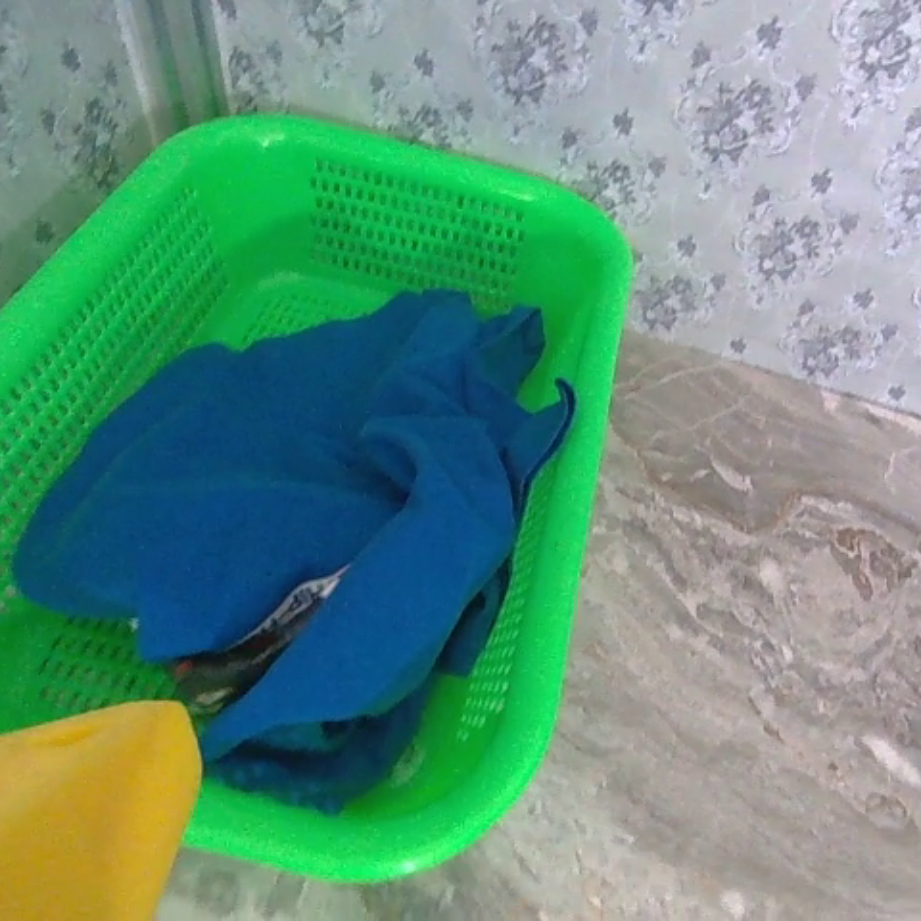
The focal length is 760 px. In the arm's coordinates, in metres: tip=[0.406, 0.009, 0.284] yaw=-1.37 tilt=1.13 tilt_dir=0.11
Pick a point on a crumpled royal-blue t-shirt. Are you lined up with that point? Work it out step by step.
Crumpled royal-blue t-shirt: at (321, 499)
Going straight down, the gripper lands: below the picture
Error right in the picture ~ -0.071 m
Error up in the picture ~ 0.148 m
Picture right, in the arm's axes = (cos(yaw), sin(yaw)) = (cos(-1.37), sin(-1.37)) = (0.199, -0.980)
Picture up, in the arm's axes = (-sin(yaw), cos(yaw)) = (0.980, 0.199)
Move = error right * picture right + error up * picture up = -0.071 * (0.199, -0.980) + 0.148 * (0.980, 0.199) = (0.131, 0.099) m
Target = tip + move = (0.406, 0.009) + (0.131, 0.099) = (0.537, 0.108) m
Distance to move = sqrt(0.131**2 + 0.099**2) = 0.164 m
Lined up (within 0.02 m)? 0.164 >= 0.02, so no
